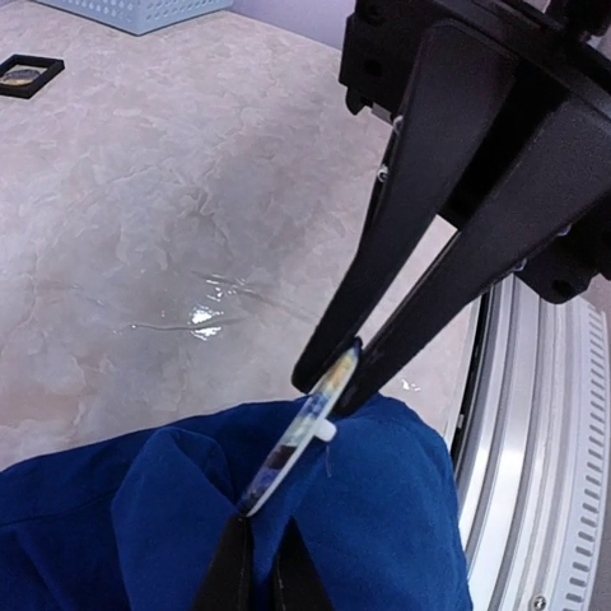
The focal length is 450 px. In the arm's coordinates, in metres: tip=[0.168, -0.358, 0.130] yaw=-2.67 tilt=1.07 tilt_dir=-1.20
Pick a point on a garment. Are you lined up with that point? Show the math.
Garment: pixel (17, 525)
Going straight down, the gripper lands at: (251, 532)
Error right in the image ≈ -0.090 m
Error up in the image ≈ 0.004 m
Image right, in the arm's axes = (cos(yaw), sin(yaw)) = (cos(-2.67), sin(-2.67)) = (-0.891, -0.454)
Image up, in the arm's axes = (-sin(yaw), cos(yaw)) = (0.454, -0.891)
Move = error right × image right + error up × image up = -0.090 × (-0.891, -0.454) + 0.004 × (0.454, -0.891) = (0.082, 0.037) m
Goal = tip + move = (0.168, -0.358) + (0.082, 0.037) = (0.250, -0.321) m
Length of the move = √(0.082² + 0.037²) = 0.090 m
Lined up (within 0.02 m)? 0.090 ≥ 0.02, so no
